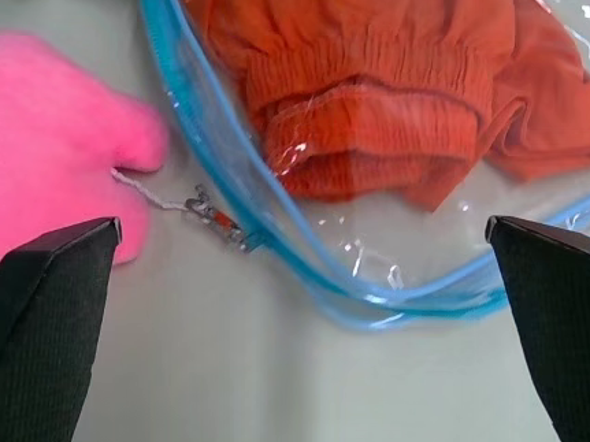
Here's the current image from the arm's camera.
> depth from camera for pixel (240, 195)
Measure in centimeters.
22.2 cm
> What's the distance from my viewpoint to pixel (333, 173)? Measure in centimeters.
21.1 cm
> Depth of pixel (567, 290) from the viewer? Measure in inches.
3.2 in
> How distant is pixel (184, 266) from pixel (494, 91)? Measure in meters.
0.146 m
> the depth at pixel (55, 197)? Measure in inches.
7.4 in
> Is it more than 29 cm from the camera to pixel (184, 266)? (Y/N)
N
